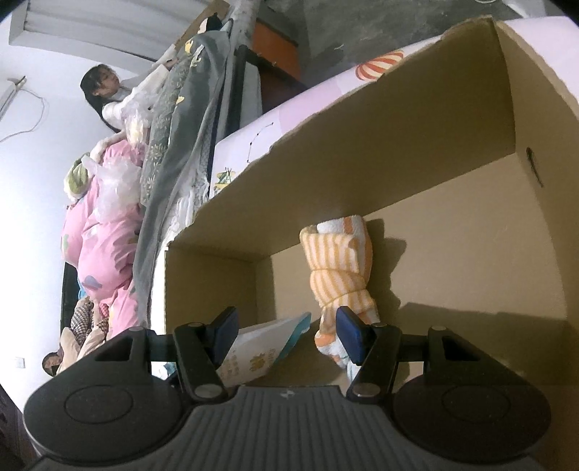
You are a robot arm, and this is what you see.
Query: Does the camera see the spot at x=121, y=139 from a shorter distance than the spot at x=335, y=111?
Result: Nope.
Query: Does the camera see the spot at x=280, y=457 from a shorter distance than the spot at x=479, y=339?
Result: Yep.
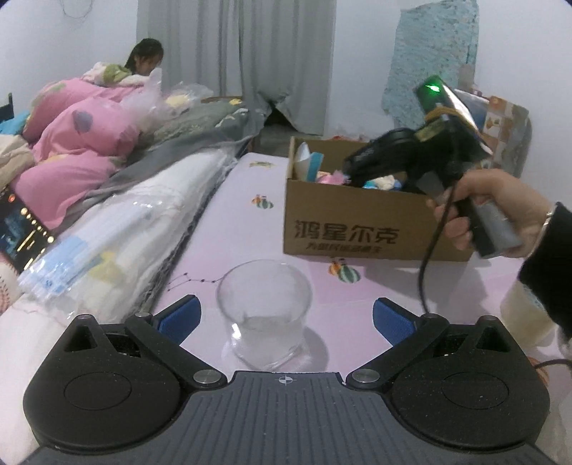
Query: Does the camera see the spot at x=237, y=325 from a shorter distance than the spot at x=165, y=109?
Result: Yep.
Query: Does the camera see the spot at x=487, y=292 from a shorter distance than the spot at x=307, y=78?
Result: Yep.
